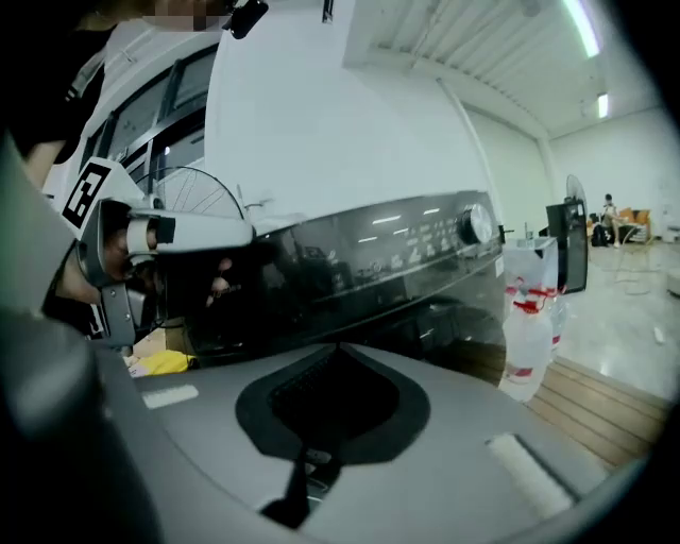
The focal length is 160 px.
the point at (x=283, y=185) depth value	0.869 m
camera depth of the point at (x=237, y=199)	0.826 m
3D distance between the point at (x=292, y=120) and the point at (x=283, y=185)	0.496 m
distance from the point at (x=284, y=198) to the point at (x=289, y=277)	0.856 m
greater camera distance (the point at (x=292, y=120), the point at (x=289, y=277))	the point at (x=292, y=120)
